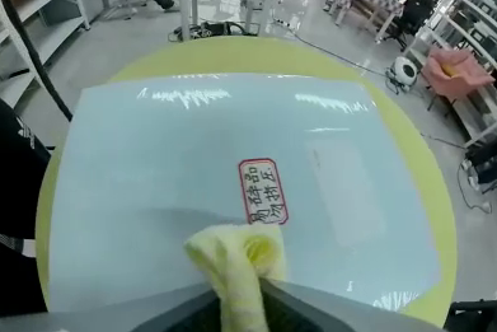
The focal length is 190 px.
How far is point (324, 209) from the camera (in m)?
0.14
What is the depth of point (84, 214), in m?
0.11
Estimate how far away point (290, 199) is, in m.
0.13
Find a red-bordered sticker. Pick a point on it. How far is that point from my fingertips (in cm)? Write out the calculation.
Where the fingertips would meet: pixel (235, 275), depth ≈ 10.7 cm
Red-bordered sticker: pixel (262, 192), depth ≈ 13.3 cm
Ahead = object depth − fingertip depth = 13.3 − 10.7 = 2.6 cm
Right of the fingertips ≈ 1.7 cm
Down from the fingertips ≈ -4.8 cm
Distance = √(ahead² + right² + down²) = √(2.6² + 1.7² + (-4.8)²) = 5.7 cm
